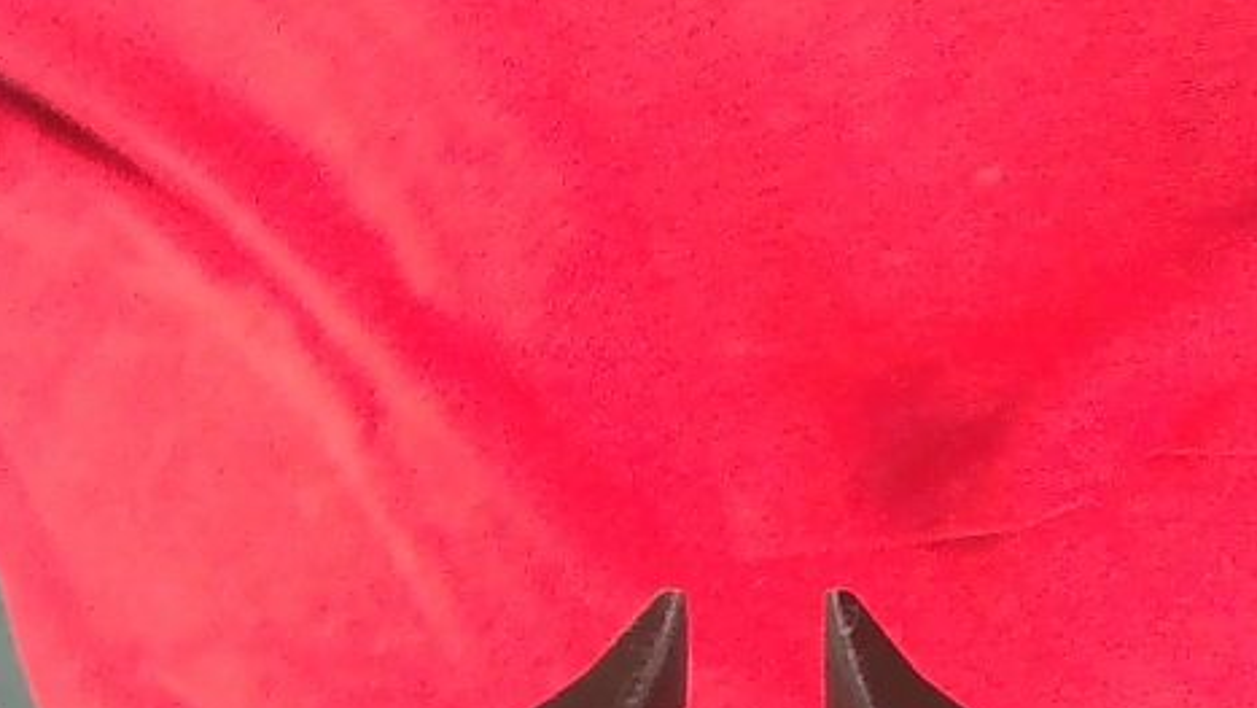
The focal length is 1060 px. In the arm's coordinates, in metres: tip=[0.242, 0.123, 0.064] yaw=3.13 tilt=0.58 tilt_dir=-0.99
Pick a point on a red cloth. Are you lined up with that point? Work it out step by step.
Red cloth: at (1059, 238)
Going straight down, the gripper lands at: (853, 476)
Error right in the picture ≈ 0.032 m
Error up in the picture ≈ 0.046 m
Picture right, in the arm's axes = (cos(yaw), sin(yaw)) = (cos(3.13), sin(3.13)) = (-1.000, 0.012)
Picture up, in the arm's axes = (-sin(yaw), cos(yaw)) = (-0.012, -1.000)
Move = error right · picture right + error up · picture up = 0.032 · (-1.000, 0.012) + 0.046 · (-0.012, -1.000) = (-0.033, -0.046) m
Target = tip + move = (0.242, 0.123) + (-0.033, -0.046) = (0.209, 0.077) m
Length of the move = √((-0.033)² + (-0.046)²) = 0.057 m
Lined up (within 0.02 m)? 0.057 ≥ 0.02, so no
